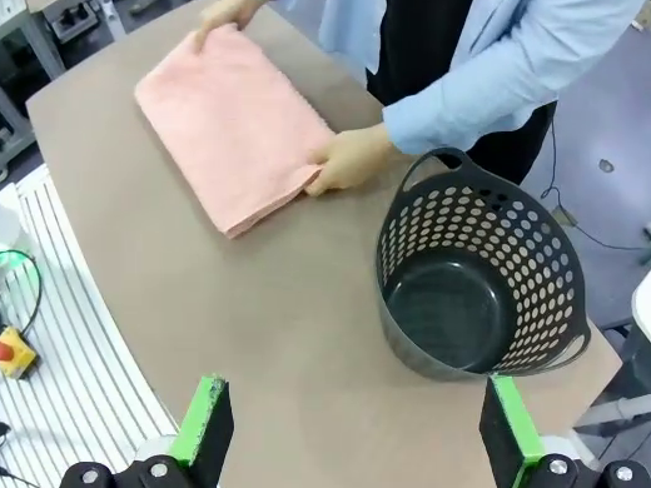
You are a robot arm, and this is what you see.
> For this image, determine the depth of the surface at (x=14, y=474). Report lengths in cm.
roughly 66.9 centimetres
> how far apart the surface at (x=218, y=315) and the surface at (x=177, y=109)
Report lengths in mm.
roughly 383 millimetres
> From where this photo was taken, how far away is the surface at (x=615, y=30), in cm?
roughly 43.0 centimetres
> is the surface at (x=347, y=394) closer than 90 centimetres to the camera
yes
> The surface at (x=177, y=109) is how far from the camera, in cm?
roughly 76.8 centimetres
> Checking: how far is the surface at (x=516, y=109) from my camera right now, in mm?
roughly 557 millimetres
